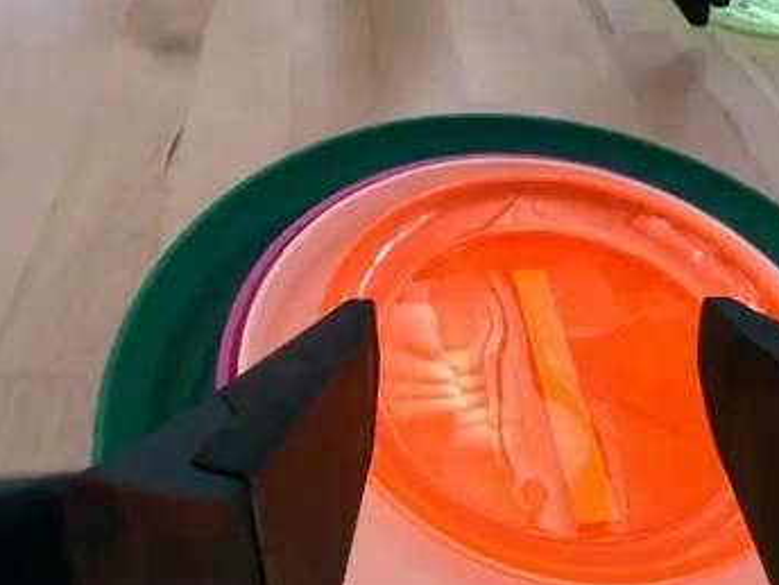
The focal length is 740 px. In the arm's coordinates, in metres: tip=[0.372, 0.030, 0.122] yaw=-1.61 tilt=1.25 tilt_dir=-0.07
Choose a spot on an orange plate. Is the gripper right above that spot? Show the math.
Orange plate: at (546, 372)
Where the gripper would land: below the picture
Error right in the picture: about 0.024 m
Error up in the picture: about 0.083 m
Picture right, in the arm's axes = (cos(yaw), sin(yaw)) = (cos(-1.61), sin(-1.61)) = (-0.039, -0.999)
Picture up, in the arm's axes = (-sin(yaw), cos(yaw)) = (0.999, -0.039)
Move = error right * picture right + error up * picture up = 0.024 * (-0.039, -0.999) + 0.083 * (0.999, -0.039) = (0.082, -0.027) m
Goal = tip + move = (0.372, 0.030) + (0.082, -0.027) = (0.454, 0.003) m
Distance to move = sqrt(0.082^2 + (-0.027)^2) = 0.086 m
Lined up (within 0.02 m)? 0.086 >= 0.02, so no
